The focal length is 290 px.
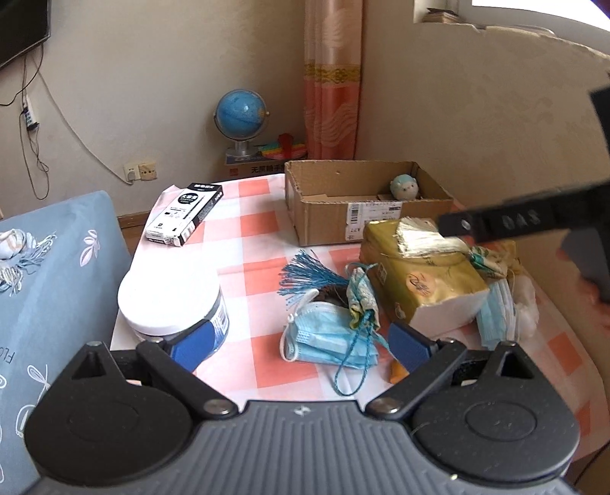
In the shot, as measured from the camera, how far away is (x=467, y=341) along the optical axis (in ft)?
0.850

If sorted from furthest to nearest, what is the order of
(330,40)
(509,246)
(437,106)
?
(330,40)
(437,106)
(509,246)

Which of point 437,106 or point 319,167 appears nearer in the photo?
point 319,167

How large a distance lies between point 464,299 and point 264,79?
120.1 cm

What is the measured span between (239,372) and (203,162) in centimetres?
121.1

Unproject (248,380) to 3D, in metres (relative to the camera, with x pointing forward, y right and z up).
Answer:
(0.235, -0.048, -0.111)

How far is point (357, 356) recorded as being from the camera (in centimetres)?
23.2

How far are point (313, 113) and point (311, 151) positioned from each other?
0.145 metres

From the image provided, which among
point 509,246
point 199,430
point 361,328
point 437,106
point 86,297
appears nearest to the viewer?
point 199,430

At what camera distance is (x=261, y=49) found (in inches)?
37.99

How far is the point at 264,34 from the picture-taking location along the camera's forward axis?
0.923m

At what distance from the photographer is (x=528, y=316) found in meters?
0.236

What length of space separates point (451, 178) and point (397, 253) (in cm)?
35.3

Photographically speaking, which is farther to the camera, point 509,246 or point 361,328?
point 509,246

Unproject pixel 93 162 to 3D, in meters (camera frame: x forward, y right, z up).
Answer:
(1.055, -1.016, 0.460)

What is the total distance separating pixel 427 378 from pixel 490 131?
0.492 m

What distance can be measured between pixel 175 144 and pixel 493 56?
125.1 centimetres

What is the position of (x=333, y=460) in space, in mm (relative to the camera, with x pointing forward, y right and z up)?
(44, 6, -39)

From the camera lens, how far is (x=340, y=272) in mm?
341

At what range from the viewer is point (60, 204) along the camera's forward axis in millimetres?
627

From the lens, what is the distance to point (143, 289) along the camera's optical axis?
22.5 centimetres

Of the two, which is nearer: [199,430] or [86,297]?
[199,430]

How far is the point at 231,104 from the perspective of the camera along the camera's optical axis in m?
0.943
